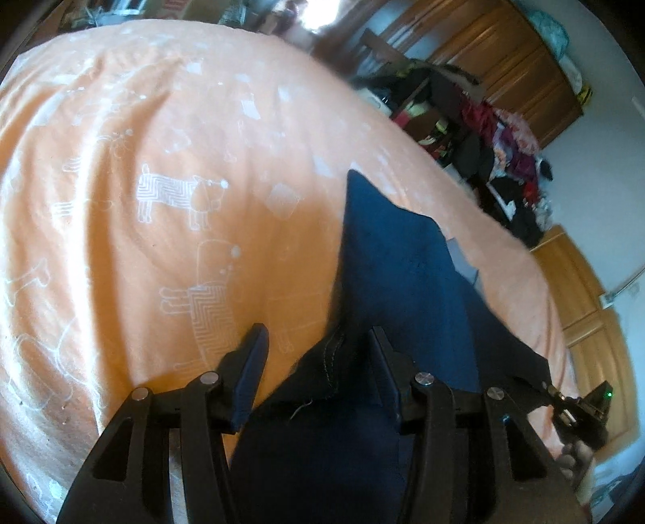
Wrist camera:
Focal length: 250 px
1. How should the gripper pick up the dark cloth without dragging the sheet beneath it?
pinch a raised fold and lift
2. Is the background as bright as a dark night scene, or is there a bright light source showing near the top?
bright light near the top
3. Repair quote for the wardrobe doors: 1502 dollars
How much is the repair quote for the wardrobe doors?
1502 dollars
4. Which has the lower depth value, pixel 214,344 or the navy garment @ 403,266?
pixel 214,344
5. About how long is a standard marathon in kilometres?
about 42 kilometres
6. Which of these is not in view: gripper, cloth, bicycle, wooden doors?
bicycle
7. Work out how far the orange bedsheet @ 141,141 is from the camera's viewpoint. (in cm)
10.6
